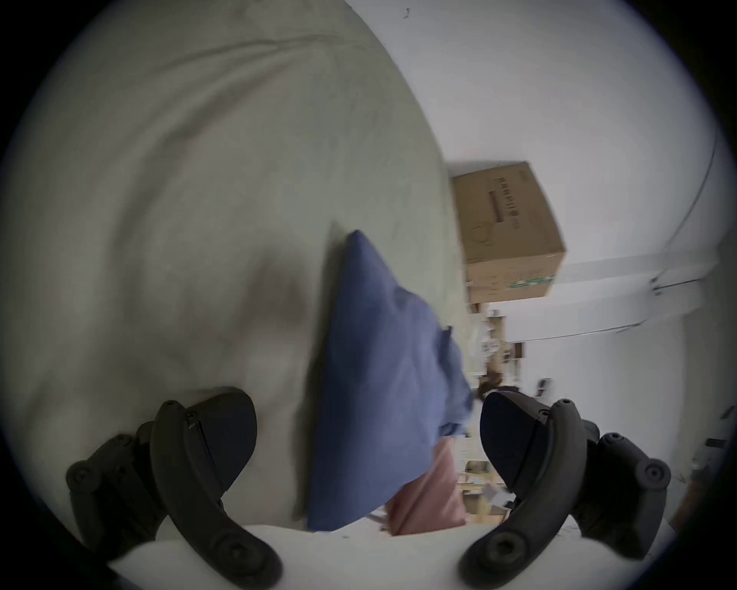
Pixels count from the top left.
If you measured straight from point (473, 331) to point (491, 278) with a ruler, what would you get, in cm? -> The distance is about 29.1 cm.
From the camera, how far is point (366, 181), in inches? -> Looks like 6.3 in.
